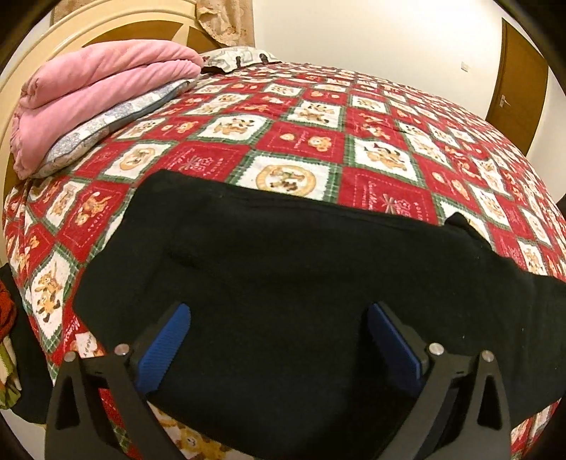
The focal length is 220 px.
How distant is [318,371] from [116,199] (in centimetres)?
22.8

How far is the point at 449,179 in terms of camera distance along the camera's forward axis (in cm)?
20.9

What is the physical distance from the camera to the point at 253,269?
0.371 ft

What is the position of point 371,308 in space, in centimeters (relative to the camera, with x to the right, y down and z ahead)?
(4.6, 3.3, 9.5)

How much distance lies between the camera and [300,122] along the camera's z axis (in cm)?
27.3

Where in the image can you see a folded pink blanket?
(95, 88)

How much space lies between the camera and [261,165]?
0.648 ft

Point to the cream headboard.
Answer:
(88, 25)

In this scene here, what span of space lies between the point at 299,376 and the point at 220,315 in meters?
0.05

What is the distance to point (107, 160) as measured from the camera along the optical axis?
228 mm

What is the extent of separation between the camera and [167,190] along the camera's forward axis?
137 mm

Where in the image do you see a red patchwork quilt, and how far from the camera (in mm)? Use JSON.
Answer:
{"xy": [318, 141], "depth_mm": 235}

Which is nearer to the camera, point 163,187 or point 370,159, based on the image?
point 163,187

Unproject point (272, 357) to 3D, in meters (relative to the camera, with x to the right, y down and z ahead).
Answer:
(-0.002, 0.052, 0.088)

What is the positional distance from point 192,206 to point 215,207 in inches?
0.66

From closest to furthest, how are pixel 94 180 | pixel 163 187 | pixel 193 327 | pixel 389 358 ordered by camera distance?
pixel 389 358 → pixel 193 327 → pixel 163 187 → pixel 94 180

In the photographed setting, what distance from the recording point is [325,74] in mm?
674

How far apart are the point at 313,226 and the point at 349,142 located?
0.18 m

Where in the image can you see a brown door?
(516,84)

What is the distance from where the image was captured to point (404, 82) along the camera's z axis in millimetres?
1321

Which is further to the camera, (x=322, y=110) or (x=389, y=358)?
(x=322, y=110)
